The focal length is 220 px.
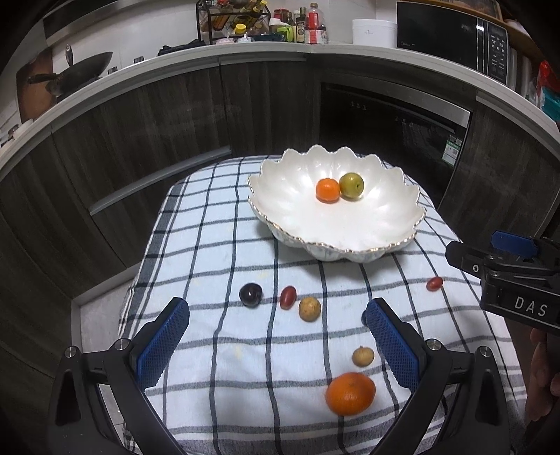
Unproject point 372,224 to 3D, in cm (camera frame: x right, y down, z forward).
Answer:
(15.9, -2.3, 33.5)

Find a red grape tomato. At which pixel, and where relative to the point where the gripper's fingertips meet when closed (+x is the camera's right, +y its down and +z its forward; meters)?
(288, 298), offset (0.013, 0.035, 0.114)

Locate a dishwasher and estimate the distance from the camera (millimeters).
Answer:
[392, 133], 564 millimeters

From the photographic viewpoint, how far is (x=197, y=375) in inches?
7.30

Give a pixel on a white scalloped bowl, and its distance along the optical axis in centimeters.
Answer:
(298, 217), 35.5 centimeters

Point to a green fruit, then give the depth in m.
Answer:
[351, 186], 0.359 m

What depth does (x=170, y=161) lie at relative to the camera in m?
0.641

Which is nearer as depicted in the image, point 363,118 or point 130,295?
point 130,295

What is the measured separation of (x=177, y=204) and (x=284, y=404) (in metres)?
0.386

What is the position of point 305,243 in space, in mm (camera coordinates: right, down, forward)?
(31, 5, 241)

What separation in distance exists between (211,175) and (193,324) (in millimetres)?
351

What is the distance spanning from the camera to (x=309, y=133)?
890 millimetres

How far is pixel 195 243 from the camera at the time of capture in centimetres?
32.5

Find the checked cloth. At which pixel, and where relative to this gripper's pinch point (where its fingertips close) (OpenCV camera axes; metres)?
(217, 266), offset (-0.084, 0.005, 0.164)

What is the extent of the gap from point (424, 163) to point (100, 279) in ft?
4.312

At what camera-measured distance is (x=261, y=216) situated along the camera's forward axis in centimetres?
27.8

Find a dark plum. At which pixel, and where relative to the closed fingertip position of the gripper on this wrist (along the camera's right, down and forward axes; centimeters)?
[250,295], offset (-3.1, 3.1, 11.1)

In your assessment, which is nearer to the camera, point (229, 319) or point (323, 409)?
point (323, 409)

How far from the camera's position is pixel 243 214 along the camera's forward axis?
372 mm

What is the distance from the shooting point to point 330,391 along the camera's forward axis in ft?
0.507

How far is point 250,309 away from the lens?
9.78 inches

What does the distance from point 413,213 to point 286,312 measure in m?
0.239

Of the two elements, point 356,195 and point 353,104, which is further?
point 353,104
